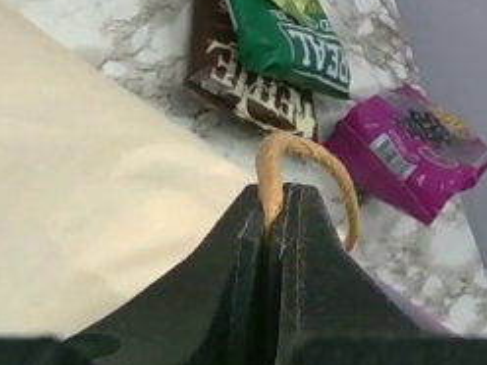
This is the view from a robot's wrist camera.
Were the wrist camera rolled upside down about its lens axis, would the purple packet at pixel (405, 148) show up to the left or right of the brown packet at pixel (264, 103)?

left

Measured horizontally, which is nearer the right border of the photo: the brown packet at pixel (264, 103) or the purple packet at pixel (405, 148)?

the purple packet

